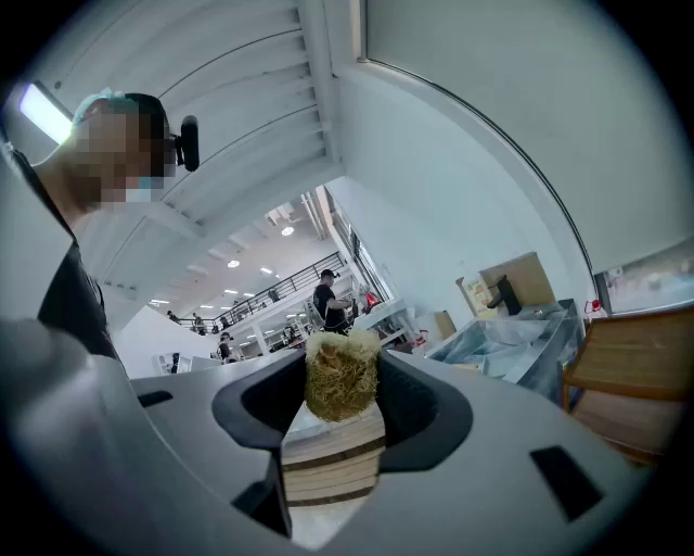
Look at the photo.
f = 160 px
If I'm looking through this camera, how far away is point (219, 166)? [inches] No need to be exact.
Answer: 51 in
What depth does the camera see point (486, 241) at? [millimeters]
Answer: 649 mm
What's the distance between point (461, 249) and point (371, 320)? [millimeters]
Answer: 1097 mm
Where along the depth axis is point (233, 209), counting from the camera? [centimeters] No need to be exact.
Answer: 175 cm
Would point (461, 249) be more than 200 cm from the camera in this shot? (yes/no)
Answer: no
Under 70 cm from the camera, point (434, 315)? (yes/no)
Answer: no
